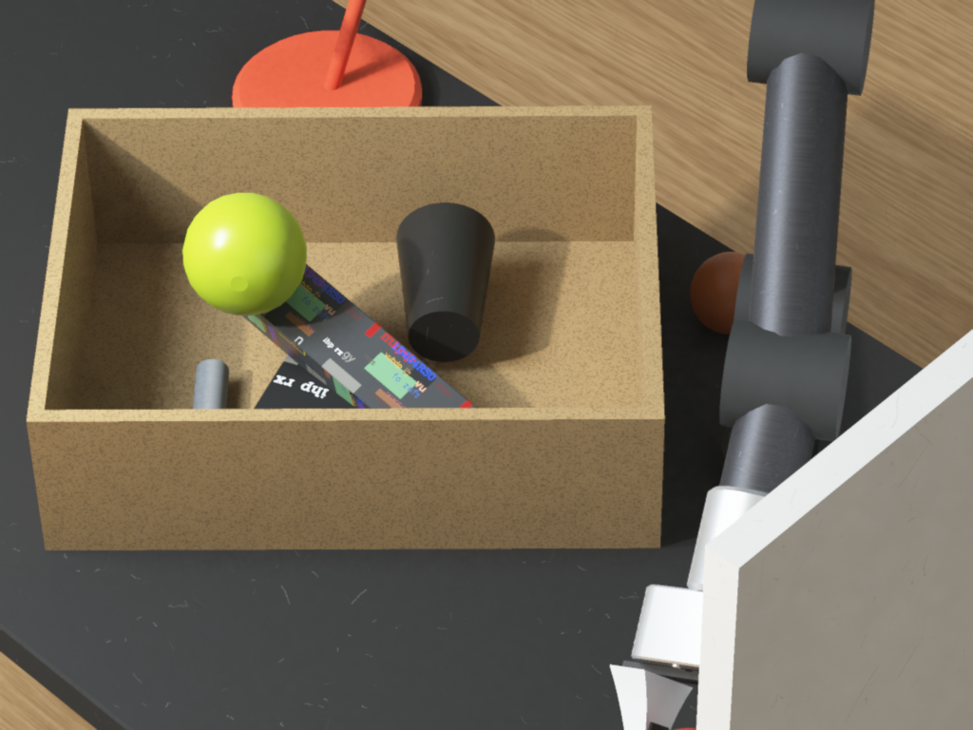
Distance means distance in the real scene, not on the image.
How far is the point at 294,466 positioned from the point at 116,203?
32.4cm

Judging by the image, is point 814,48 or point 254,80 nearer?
point 814,48

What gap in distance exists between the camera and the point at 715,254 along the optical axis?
2.511m

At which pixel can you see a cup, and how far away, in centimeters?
(445, 278), 240.3 centimeters

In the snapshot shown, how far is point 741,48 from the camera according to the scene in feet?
12.609

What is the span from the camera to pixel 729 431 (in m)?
2.339

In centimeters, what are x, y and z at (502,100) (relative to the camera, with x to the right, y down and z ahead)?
(1.7, -28.1, 378.7)

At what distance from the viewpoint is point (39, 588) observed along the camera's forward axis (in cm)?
229.4

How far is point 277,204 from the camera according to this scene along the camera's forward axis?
2.335m

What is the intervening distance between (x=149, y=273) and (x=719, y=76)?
1420 mm

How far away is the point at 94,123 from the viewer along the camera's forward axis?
244.2 centimetres

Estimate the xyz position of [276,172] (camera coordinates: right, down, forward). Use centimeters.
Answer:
(-14.5, -13.4, 247.3)

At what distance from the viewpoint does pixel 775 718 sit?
1.702 m

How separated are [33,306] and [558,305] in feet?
1.198

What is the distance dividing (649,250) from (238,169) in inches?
12.38

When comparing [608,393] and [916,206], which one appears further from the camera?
[916,206]

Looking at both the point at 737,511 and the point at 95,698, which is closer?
the point at 737,511

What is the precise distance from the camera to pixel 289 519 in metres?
2.296
